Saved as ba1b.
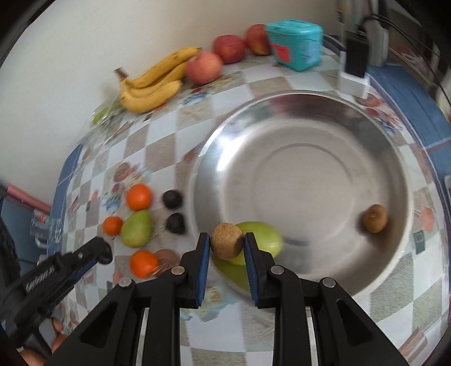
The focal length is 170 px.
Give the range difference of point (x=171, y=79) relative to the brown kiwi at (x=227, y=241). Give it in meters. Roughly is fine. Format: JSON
{"estimate_m": 0.19}
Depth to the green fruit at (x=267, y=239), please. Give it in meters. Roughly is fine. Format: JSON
{"estimate_m": 0.13}
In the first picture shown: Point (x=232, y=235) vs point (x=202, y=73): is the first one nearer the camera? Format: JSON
{"estimate": true}
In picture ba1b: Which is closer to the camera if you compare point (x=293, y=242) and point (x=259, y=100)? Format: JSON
{"estimate": "point (x=293, y=242)"}
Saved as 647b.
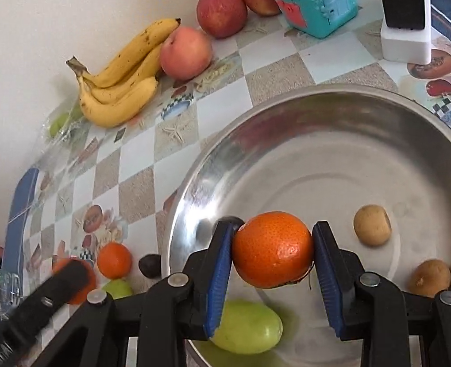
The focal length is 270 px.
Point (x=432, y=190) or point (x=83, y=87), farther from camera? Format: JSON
{"estimate": "point (x=83, y=87)"}
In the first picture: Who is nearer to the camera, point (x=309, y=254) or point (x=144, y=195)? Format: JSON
{"estimate": "point (x=309, y=254)"}
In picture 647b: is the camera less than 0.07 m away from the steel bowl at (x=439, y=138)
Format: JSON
{"estimate": false}
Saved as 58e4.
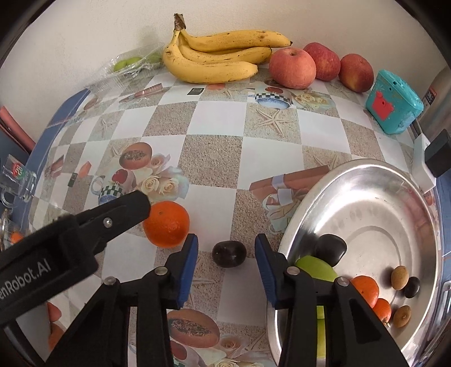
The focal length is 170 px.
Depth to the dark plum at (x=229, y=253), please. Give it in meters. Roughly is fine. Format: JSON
{"estimate_m": 0.12}
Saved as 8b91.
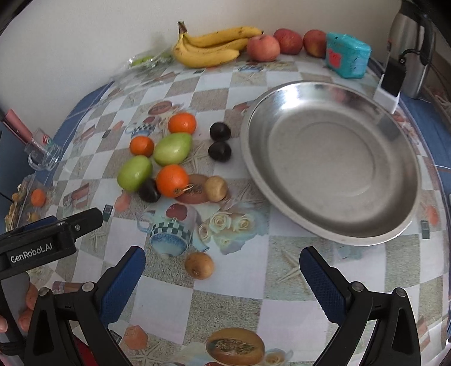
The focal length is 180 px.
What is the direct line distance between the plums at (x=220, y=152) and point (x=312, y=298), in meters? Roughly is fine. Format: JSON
{"estimate_m": 0.18}
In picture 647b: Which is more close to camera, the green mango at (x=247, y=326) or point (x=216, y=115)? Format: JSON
{"estimate": "green mango at (x=247, y=326)"}
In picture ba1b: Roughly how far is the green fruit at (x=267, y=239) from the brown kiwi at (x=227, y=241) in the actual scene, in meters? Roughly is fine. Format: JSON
{"estimate_m": 0.04}
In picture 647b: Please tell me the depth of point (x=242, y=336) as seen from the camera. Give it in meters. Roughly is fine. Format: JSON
{"estimate_m": 0.15}
